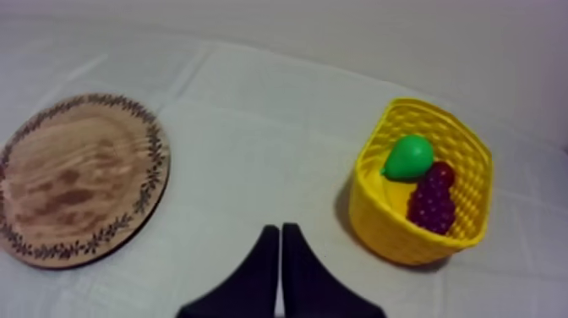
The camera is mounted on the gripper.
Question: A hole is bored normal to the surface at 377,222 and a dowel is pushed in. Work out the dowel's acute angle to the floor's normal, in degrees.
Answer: 82°

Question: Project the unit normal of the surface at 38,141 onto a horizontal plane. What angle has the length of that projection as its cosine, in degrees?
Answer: 88°

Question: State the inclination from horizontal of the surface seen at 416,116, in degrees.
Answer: 85°

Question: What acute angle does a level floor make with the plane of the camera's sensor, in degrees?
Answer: 39°

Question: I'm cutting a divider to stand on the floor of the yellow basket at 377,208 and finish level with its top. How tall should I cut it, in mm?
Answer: 102 millimetres

